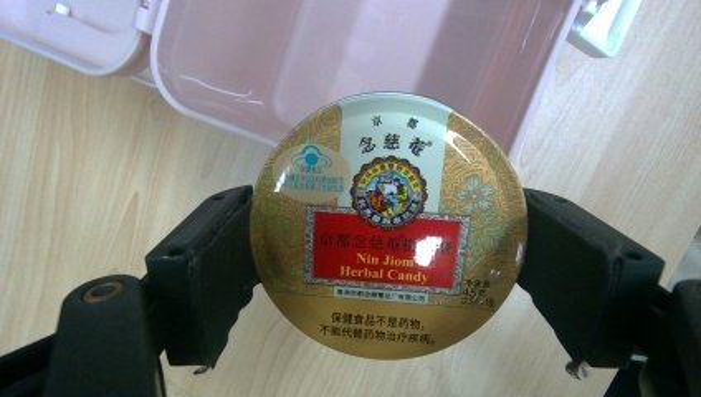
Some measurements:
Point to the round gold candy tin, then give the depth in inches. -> (389,227), 3.3 inches
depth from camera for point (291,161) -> 3.3 inches.
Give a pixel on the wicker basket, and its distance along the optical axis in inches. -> Wicker basket not found.
